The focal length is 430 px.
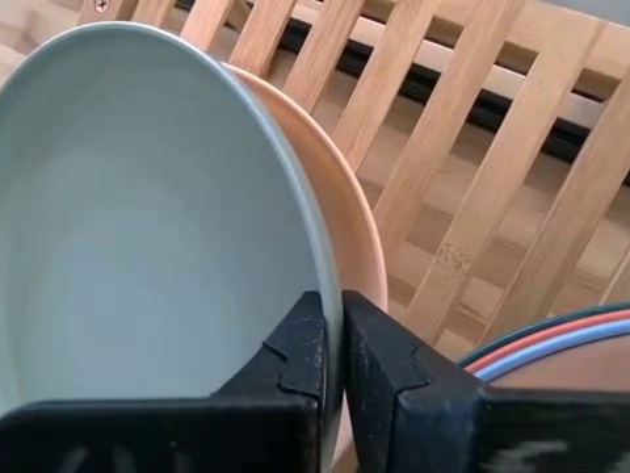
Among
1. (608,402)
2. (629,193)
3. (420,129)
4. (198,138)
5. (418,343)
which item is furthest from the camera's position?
(629,193)

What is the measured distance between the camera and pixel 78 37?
0.133 m

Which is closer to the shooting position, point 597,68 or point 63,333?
point 597,68

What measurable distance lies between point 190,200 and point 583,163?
0.132 metres

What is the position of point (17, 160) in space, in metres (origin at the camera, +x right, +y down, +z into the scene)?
(-0.123, -0.031, 0.168)

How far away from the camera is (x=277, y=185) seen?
4.48 inches

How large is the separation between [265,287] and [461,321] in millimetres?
231

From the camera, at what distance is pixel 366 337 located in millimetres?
79

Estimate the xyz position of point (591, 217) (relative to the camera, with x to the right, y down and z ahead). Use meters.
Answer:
(0.092, -0.006, 0.147)

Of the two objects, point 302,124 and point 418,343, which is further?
point 302,124

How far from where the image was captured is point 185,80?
0.126 meters

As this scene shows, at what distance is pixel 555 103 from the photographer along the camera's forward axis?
0.491ft

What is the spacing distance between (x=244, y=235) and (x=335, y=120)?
23.3 centimetres

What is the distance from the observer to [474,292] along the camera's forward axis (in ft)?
1.028

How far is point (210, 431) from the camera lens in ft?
0.113

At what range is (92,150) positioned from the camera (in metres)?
0.157

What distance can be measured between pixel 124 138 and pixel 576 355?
0.500 feet
